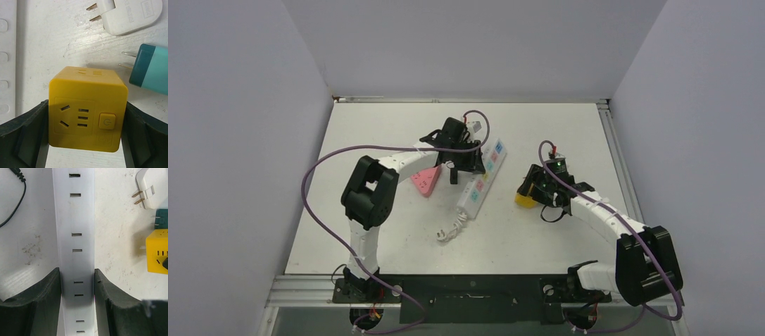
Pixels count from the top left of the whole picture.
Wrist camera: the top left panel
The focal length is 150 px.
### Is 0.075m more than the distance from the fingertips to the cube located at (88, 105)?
Yes.

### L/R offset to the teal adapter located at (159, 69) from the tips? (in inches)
About 2.7in to the right.

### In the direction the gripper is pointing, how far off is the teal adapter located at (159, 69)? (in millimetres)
About 15mm along the axis.

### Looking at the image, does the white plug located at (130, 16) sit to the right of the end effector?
Yes.

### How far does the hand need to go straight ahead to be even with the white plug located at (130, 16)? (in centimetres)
Looks like 5.9cm.

